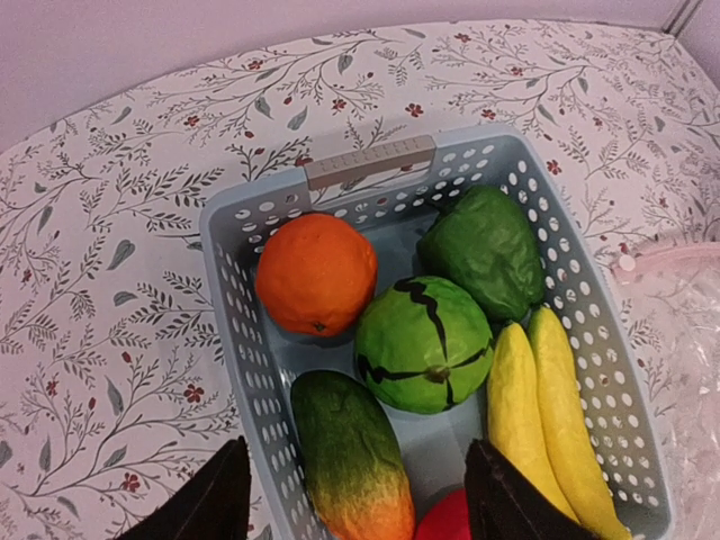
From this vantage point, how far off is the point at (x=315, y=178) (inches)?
8.3in
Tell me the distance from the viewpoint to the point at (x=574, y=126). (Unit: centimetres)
34.1cm
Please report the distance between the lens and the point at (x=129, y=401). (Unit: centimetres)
24.2cm
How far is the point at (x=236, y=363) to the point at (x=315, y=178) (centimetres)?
10.9cm
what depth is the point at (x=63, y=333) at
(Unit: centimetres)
25.6cm
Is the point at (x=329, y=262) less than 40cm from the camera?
Yep
